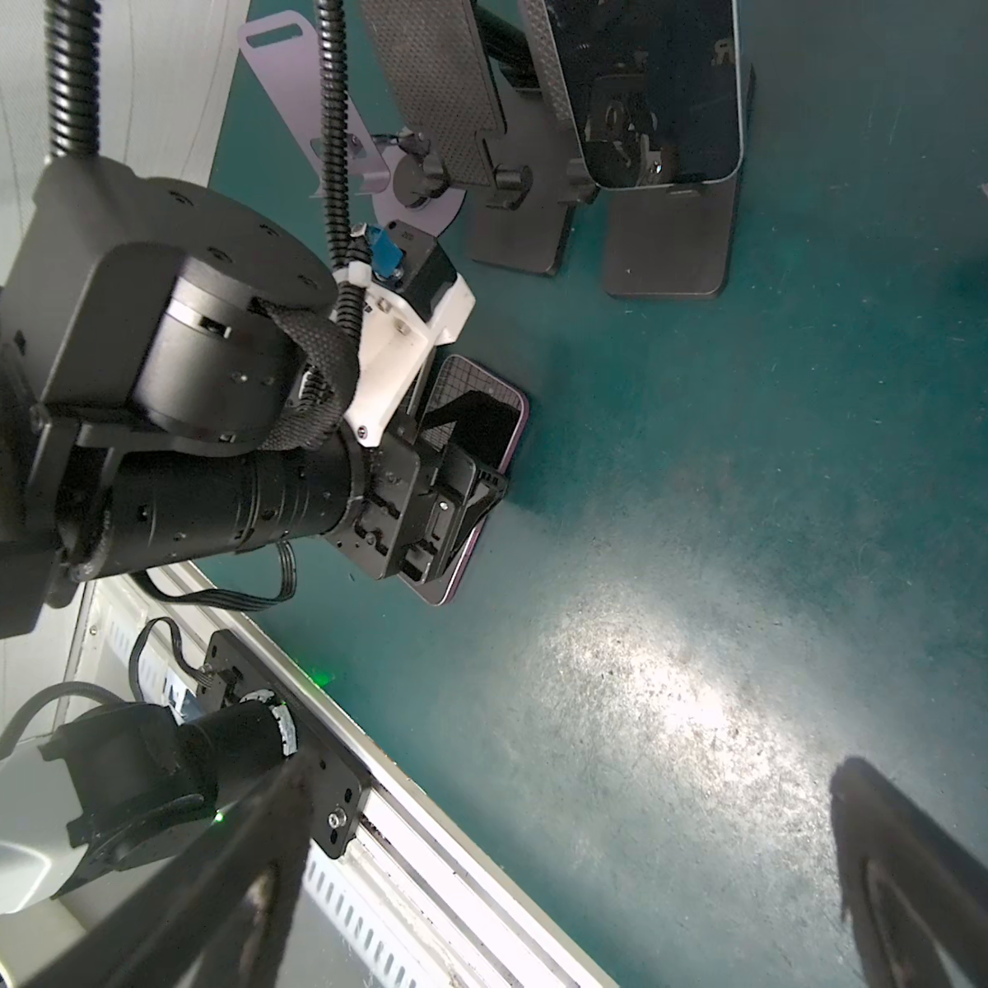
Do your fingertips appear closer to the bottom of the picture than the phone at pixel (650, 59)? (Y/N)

Y

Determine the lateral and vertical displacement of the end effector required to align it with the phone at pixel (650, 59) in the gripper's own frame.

right: 1.3 in, up: 4.9 in

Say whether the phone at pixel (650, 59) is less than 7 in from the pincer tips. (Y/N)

N

